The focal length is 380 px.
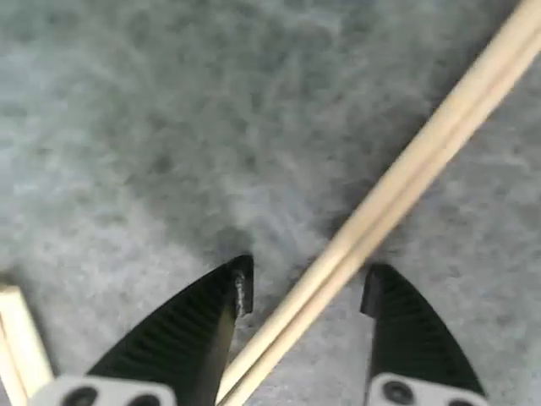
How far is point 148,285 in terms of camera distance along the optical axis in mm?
121

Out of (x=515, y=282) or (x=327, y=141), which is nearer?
(x=327, y=141)

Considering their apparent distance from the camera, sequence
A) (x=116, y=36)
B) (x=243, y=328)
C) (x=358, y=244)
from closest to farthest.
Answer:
(x=116, y=36), (x=358, y=244), (x=243, y=328)

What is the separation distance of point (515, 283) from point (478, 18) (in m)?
0.085

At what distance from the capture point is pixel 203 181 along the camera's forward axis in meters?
0.099

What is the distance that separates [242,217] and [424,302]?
52 mm

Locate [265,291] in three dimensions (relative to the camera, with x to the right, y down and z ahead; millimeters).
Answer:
(0, 29, 122)

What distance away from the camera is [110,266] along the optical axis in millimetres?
116

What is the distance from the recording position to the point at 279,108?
89 millimetres

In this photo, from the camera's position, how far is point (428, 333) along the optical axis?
88mm

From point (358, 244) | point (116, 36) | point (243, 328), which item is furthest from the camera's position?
point (243, 328)

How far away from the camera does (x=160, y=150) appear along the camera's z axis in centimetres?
9.4

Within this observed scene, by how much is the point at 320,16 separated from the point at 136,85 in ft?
0.138

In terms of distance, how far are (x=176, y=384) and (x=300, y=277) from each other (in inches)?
2.02

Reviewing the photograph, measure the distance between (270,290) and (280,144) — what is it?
0.051 metres

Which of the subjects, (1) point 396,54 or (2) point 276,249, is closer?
(1) point 396,54

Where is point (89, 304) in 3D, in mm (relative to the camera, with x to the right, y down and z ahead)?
(-57, 34, 125)

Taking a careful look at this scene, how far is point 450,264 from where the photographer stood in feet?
0.382

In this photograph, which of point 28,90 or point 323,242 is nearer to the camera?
point 28,90

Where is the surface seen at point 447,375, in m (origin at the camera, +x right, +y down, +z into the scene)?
(0.036, 0.035, 0.077)

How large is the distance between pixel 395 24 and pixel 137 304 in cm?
10.8

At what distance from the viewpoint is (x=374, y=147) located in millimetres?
95

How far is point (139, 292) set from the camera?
12.2 centimetres
